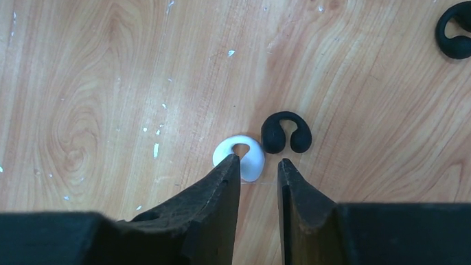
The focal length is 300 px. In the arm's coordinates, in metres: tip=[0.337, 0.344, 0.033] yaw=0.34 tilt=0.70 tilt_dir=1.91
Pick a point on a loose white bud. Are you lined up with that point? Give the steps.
Loose white bud: at (251, 153)
Spot straight below the gripper: (259, 156)
Error right in the picture ≈ -0.003 m
Error up in the picture ≈ 0.002 m
Picture right, in the arm's axes = (cos(yaw), sin(yaw)) = (cos(0.34), sin(0.34)) = (0.943, 0.333)
Picture up, in the arm's axes = (-sin(yaw), cos(yaw)) = (-0.333, 0.943)
Move = error right * picture right + error up * picture up = -0.003 * (0.943, 0.333) + 0.002 * (-0.333, 0.943) = (-0.003, 0.001) m
New position = tip + move = (0.337, 0.344) + (-0.003, 0.001) = (0.334, 0.345) m
Length of the move = sqrt((-0.003)^2 + 0.001^2) = 0.003 m
Lined up (within 0.02 m)? 0.003 < 0.02, so yes
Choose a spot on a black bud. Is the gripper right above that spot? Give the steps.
Black bud: at (278, 117)
Spot straight below the gripper: (259, 156)
Error right in the picture ≈ 0.011 m
Error up in the picture ≈ 0.023 m
Picture right, in the arm's axes = (cos(yaw), sin(yaw)) = (cos(0.34), sin(0.34)) = (0.943, 0.333)
Picture up, in the arm's axes = (-sin(yaw), cos(yaw)) = (-0.333, 0.943)
Move = error right * picture right + error up * picture up = 0.011 * (0.943, 0.333) + 0.023 * (-0.333, 0.943) = (0.003, 0.025) m
New position = tip + move = (0.337, 0.344) + (0.003, 0.025) = (0.340, 0.369) m
Length of the move = sqrt(0.003^2 + 0.025^2) = 0.025 m
Lined up (within 0.02 m)? 0.025 >= 0.02, so no
